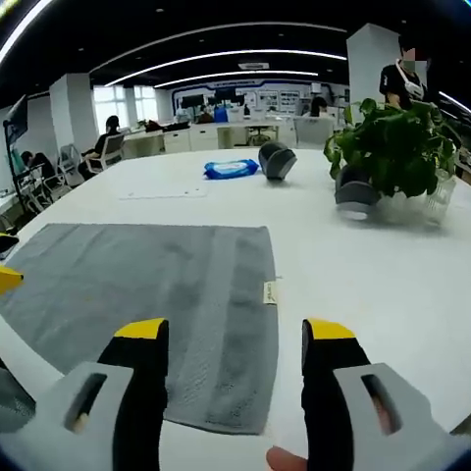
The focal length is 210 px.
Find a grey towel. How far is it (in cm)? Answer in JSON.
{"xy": [96, 279], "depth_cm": 29.8}
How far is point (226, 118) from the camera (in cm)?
317.2
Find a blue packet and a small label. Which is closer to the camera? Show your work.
Blue packet: pixel (216, 171), depth ≈ 64.4 cm
Small label: pixel (271, 285), depth ≈ 27.4 cm
Compare the depths: 27.4 < 64.4
Closer: small label
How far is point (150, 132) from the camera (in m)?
3.12
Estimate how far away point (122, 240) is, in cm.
39.2
